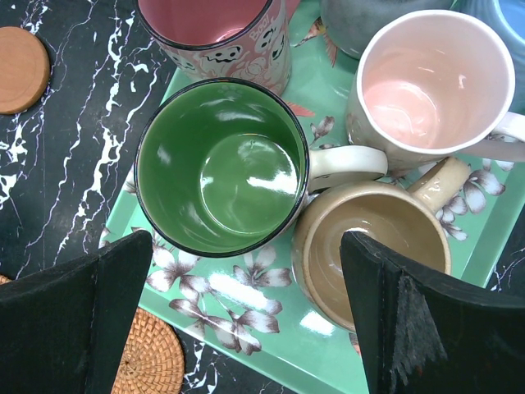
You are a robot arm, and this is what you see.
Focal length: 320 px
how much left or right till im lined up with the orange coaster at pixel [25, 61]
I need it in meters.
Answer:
0.230 m to the left
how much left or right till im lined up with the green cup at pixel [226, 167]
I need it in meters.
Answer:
0.021 m to the left
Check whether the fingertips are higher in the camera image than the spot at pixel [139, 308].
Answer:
yes
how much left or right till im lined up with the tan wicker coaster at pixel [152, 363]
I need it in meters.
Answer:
0.093 m to the left
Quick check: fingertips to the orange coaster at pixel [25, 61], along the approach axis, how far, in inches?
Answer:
about 9.3 in
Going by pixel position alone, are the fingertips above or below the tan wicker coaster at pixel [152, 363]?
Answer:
above
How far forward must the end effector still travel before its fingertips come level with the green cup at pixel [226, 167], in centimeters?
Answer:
about 11.7 cm
